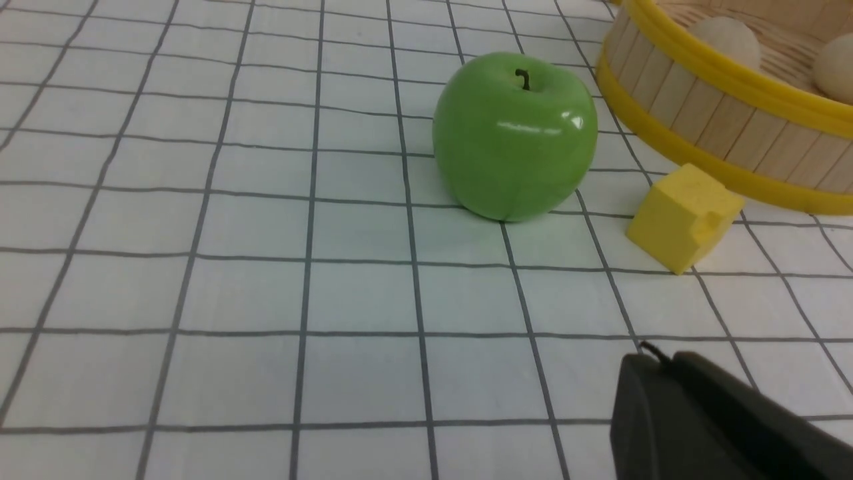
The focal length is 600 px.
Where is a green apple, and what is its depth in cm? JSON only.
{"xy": [516, 121], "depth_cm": 25.9}
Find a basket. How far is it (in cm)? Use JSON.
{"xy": [736, 121], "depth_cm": 33.4}
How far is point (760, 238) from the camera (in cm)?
33.1
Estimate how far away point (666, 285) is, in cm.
29.2
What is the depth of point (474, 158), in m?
0.27
